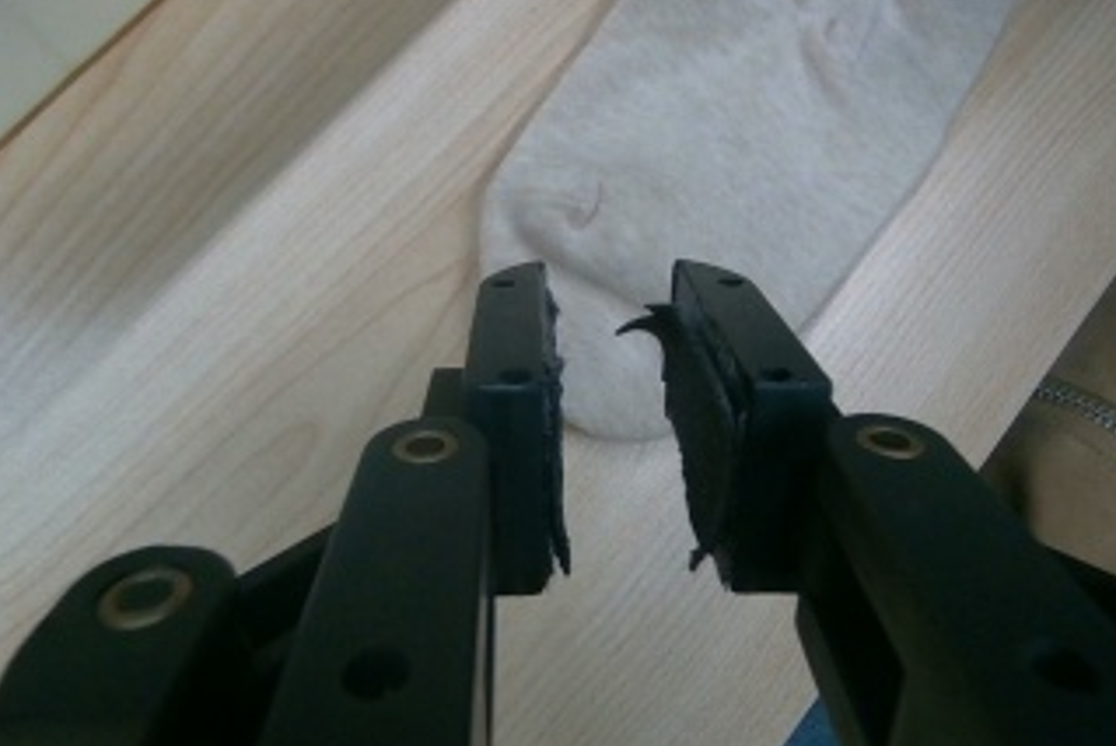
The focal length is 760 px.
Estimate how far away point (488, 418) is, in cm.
7.7
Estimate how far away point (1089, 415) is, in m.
0.226
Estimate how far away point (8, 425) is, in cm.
15.1
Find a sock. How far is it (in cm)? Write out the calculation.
Position in the image: (729, 141)
Edges: (602, 22), (879, 225)
Apparent size = sqrt((879 - 602)^2 + (225 - 22)^2) = 343 px
True size ≈ 8.4 cm
Depth = focal length * true size / apparent size = 760 * 8.4 / 343 = 18.6 cm
